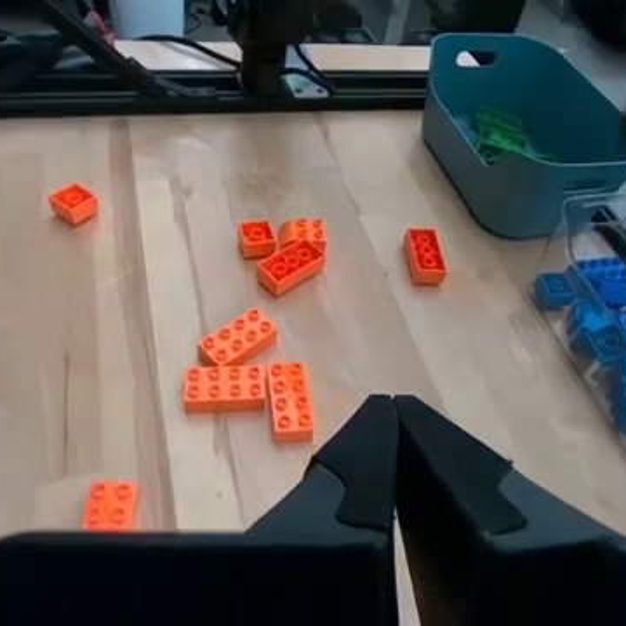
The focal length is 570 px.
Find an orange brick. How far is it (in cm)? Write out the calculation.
Position in the image: (246, 336)
Edge pixels: (204, 362), (270, 321)
Size in pixels = sqrt((270 - 204)^2 + (362 - 321)^2) = 78 px
Real size ≈ 6.8 cm
Distance from the camera = focal length * real size / size in pixels = 570 * 6.8 / 78 = 49.7 cm
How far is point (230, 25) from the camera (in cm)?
69.7
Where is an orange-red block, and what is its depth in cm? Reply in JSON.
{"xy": [419, 242], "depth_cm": 59.7}
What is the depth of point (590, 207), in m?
0.64
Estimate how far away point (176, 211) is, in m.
0.60
